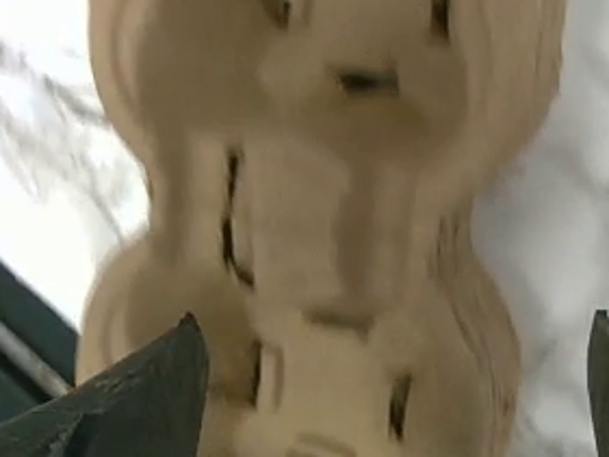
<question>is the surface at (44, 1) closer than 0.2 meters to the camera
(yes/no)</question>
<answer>No</answer>
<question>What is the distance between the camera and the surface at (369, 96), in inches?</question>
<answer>9 inches</answer>
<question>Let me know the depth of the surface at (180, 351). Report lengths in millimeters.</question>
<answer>142 millimeters</answer>
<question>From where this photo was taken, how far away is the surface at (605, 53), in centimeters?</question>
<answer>23 centimeters</answer>
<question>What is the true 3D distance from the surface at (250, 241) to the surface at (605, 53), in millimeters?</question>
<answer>114 millimeters</answer>
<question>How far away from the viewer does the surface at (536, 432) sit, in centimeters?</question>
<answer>26 centimeters</answer>
